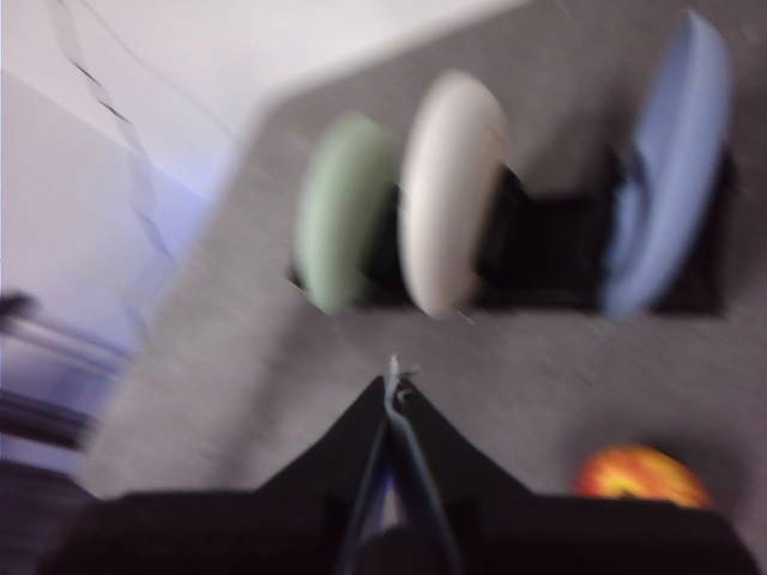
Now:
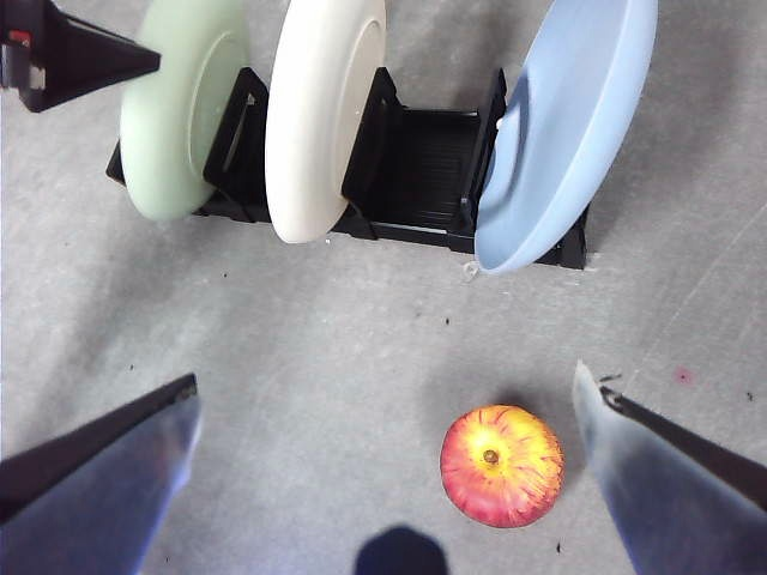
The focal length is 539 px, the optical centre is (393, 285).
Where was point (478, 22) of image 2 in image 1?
[593, 120]
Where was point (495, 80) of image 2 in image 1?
[606, 158]
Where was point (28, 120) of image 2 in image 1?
[235, 255]
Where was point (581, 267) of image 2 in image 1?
[716, 314]
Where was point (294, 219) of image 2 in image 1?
[429, 288]
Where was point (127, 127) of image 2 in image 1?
[308, 233]
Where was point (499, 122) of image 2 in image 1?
[613, 193]
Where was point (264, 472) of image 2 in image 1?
hidden
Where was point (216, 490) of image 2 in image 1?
hidden
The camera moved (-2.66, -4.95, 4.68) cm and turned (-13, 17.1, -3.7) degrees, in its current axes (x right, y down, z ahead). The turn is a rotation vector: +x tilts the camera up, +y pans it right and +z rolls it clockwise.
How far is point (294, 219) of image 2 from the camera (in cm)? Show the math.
Same point in image 1: (429, 288)
Lens distortion: small
Without the rotation = (429, 288) rotated by (13, -17.1, 3.7) degrees = (268, 158)
Disparity in y = 158 − 219 = -61 px
Pixels from centre = 158 − 285 = -127 px
Depth = (focal length × move down − pixels from centre × move ahead) / disparity = (539 × (-4.95) − (-127) × 4.68) / (-61) = (-2668.05 − (-594.36)) / (-61) = -2073.69 / (-61) = 34.0 cm
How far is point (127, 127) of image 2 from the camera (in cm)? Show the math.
Same point in image 1: (308, 233)
Lens distortion: small
Without the rotation = (308, 233) rotated by (13, -17.1, 3.7) degrees = (127, 79)
Disparity in y = 79 − 127 = -48 px
Pixels from centre = 79 − 285 = -206 px
Depth = (focal length × move down − pixels from centre × move ahead) / disparity = (539 × (-4.95) − (-206) × 4.68) / (-48) = (-2668.05 − (-964.08)) / (-48) = -1703.97 / (-48) = 35.5 cm
